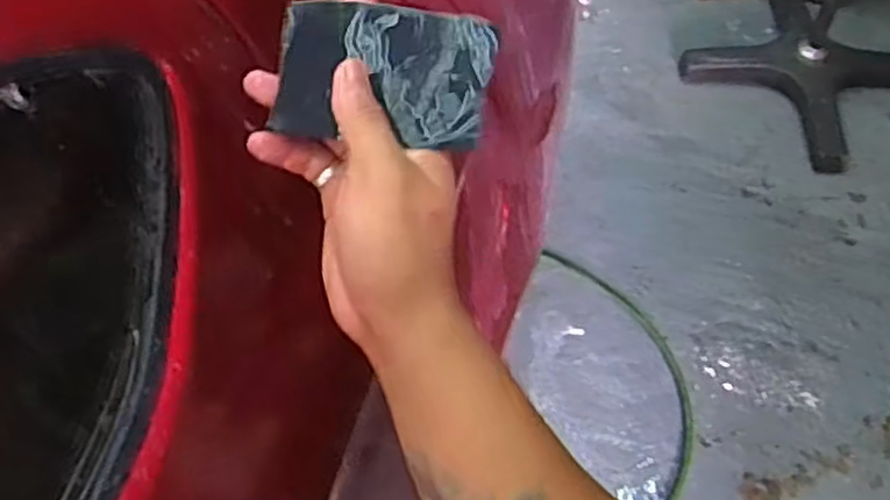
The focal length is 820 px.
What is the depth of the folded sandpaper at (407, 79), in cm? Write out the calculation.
Endpoints: (279, 63), (490, 85)
Physical size ~ 10.6 cm
Size in pixels = sqrt((490 - 279)**2 + (85 - 63)**2) = 212 px
Distance = focal length * physical size / size in pixels = 820 * 10.6 / 212 = 41.0 cm
